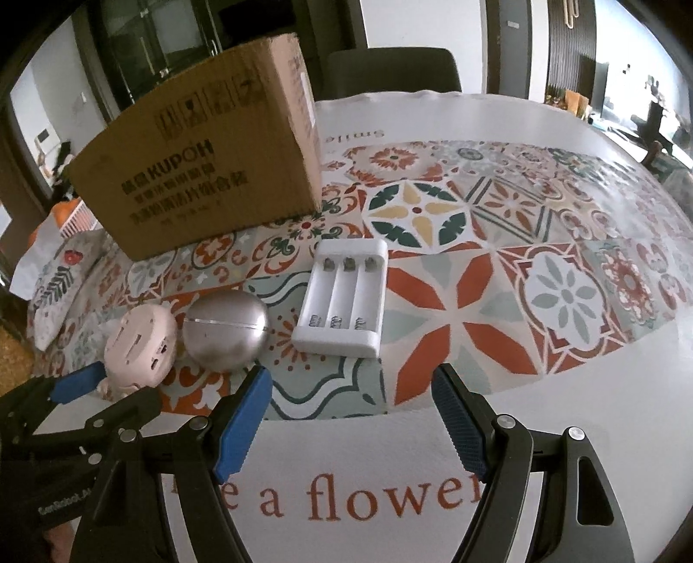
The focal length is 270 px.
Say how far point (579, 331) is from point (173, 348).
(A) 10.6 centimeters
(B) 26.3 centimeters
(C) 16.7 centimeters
B
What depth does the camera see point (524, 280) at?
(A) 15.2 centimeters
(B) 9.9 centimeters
A
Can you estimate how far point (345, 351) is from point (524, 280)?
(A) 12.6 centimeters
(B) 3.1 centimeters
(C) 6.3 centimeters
A
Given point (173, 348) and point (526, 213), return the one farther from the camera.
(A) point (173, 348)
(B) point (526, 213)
B
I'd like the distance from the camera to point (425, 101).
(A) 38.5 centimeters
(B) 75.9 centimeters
A
